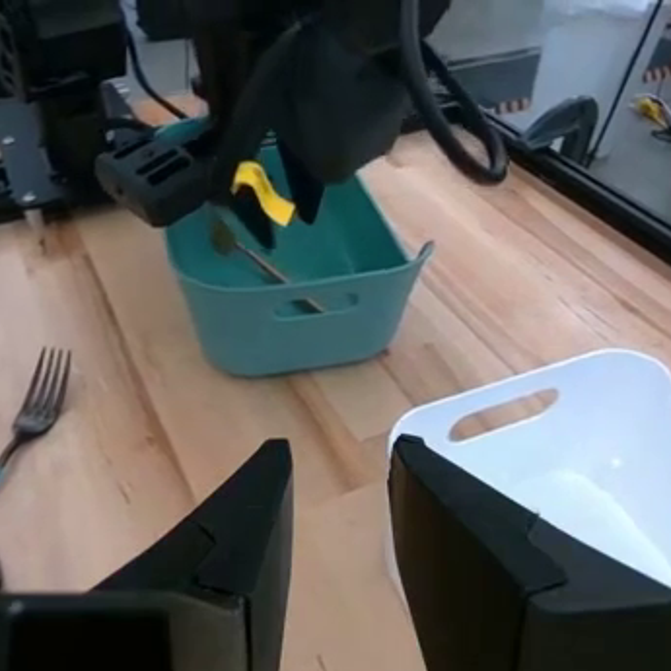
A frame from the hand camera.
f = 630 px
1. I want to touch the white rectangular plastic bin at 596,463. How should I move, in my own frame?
14.6 centimetres right; 10.9 centimetres down; 18.3 centimetres forward
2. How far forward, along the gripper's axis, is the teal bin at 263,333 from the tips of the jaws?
22.7 centimetres
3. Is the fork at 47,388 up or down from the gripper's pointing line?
down
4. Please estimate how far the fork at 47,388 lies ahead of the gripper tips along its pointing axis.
24.2 centimetres
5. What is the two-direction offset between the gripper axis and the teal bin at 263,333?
2.3 centimetres left; 5.5 centimetres down
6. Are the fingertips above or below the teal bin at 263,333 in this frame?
below
